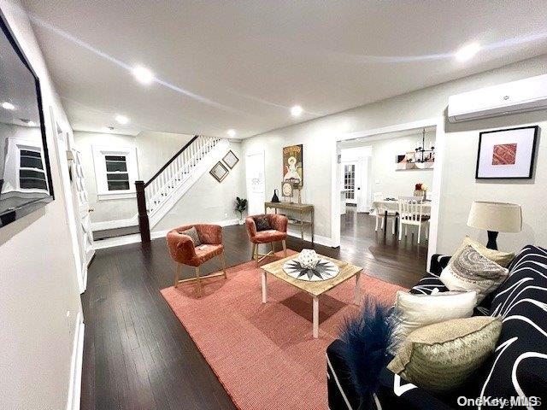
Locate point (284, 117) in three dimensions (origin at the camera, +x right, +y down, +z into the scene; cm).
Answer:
(20, -166, 421)

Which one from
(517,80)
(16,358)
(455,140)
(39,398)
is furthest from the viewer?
(455,140)

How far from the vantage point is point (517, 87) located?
2.19m

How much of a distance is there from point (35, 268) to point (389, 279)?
3.34 metres

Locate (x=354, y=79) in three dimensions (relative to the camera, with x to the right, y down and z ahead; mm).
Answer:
(939, -1466, 2578)

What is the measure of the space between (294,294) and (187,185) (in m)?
4.22

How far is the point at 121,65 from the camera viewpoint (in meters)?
2.18

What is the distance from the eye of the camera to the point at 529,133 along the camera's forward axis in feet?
7.47

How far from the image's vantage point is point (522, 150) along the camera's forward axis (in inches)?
91.6

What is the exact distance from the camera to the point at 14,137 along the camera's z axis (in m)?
0.83

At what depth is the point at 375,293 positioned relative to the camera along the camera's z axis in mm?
2625

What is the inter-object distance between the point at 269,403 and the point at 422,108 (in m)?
3.61

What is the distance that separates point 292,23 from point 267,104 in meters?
1.82

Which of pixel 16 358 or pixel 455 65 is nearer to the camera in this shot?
pixel 16 358

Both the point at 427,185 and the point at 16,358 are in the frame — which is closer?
the point at 16,358

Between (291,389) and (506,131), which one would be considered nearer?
(291,389)

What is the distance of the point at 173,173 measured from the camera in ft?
19.5

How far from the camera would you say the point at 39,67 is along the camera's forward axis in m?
1.73

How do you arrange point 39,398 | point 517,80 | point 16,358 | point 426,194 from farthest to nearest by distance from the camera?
point 426,194, point 517,80, point 39,398, point 16,358

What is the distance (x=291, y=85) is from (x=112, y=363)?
326cm

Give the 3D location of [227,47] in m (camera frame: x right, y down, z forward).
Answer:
(-0.40, -1.37, 1.93)

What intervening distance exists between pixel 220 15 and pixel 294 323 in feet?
8.55

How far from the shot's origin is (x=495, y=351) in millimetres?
833
